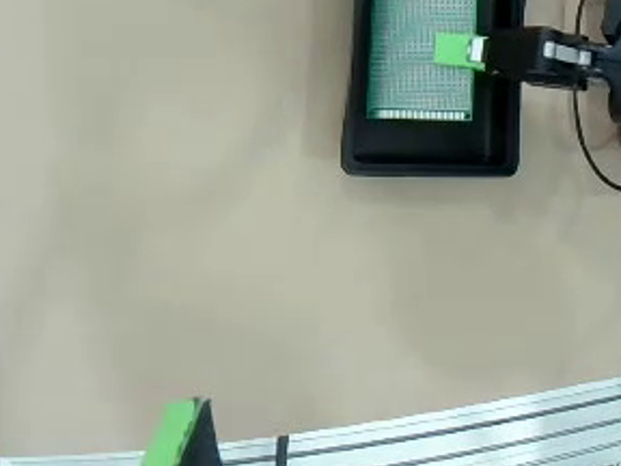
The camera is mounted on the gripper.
In camera coordinates, the point at [371, 460] has a depth of 769 mm.
The BCB at [419, 31] lies at roughly 570 mm from the camera.
The point at [335, 236] has a depth from the camera of 583 mm.
